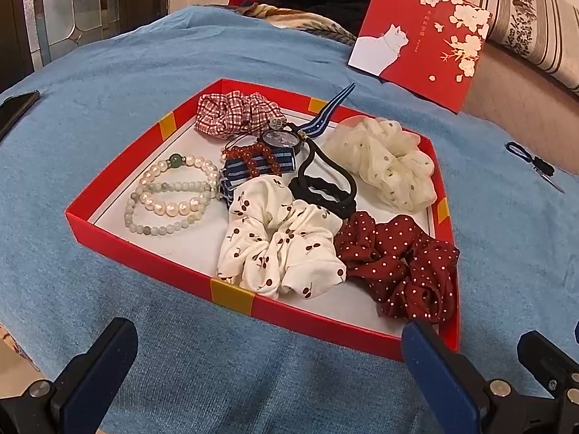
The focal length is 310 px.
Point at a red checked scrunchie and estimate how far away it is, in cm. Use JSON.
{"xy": [232, 113], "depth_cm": 27.1}
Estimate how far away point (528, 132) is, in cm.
49.8
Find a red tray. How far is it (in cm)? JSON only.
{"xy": [232, 294], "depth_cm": 16.8}
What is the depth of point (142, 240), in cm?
20.1
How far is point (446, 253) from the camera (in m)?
0.18
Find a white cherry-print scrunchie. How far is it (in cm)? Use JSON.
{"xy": [278, 240], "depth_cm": 17.2}
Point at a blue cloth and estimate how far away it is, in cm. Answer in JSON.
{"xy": [299, 424], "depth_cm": 14.4}
